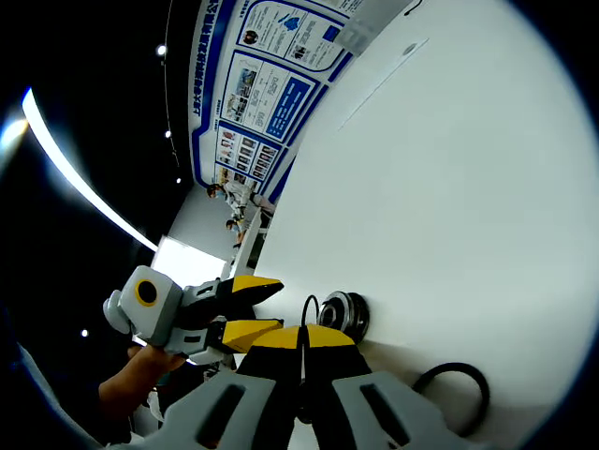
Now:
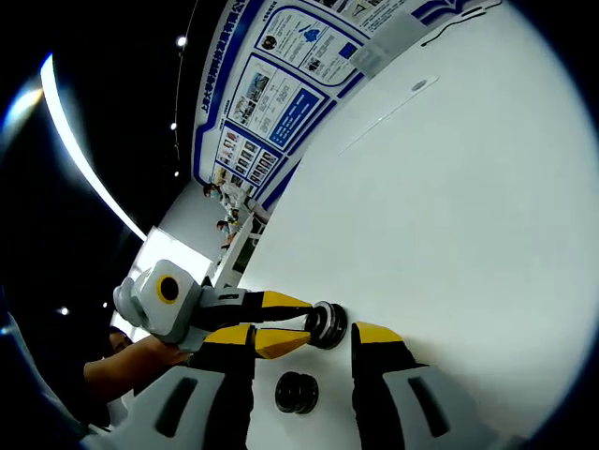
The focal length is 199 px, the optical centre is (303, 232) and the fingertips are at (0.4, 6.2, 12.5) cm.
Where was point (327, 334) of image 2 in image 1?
[347, 329]
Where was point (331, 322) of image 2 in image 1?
[349, 315]
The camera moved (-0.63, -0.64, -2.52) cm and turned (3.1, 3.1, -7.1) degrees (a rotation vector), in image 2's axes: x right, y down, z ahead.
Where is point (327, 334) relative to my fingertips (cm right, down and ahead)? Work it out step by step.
In image 1: (347, 329)
Lens distortion: too large to triangulate
Depth by eye ≈ 14.3 cm
Right of the camera ≈ 1.9 cm
Down from the camera ≈ 8.1 cm
Offset = (right, down, depth) − fingertips = (1.9, 8.1, 14.3) − (0.4, 6.2, 12.5) = (1.5, 1.9, 1.8) cm
Between the fingers? no
